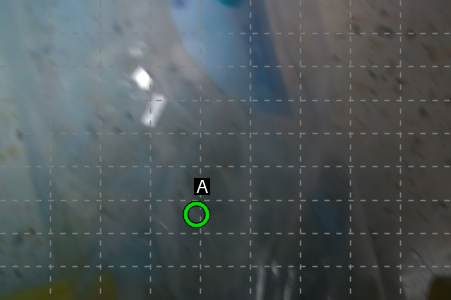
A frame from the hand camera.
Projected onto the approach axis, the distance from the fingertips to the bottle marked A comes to 16 millimetres.
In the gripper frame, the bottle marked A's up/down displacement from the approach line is 12 millimetres up.
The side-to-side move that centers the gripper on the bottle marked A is 19 millimetres to the left.
